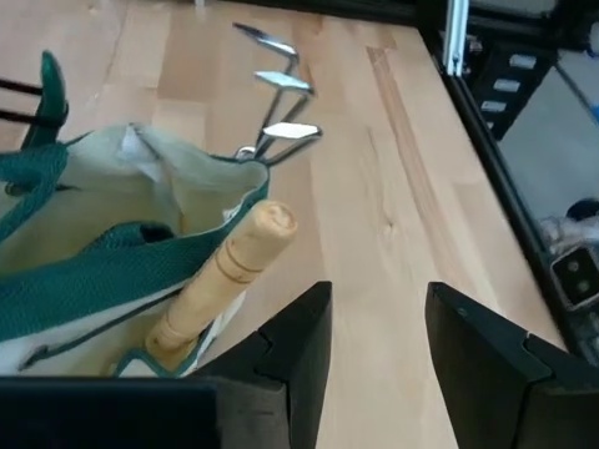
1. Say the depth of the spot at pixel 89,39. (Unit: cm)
44
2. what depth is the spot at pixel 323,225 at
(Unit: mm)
339
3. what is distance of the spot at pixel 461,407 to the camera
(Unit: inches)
3
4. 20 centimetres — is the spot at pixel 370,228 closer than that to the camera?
no
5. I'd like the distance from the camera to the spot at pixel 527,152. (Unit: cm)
180
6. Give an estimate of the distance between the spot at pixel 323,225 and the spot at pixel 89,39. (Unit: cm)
32
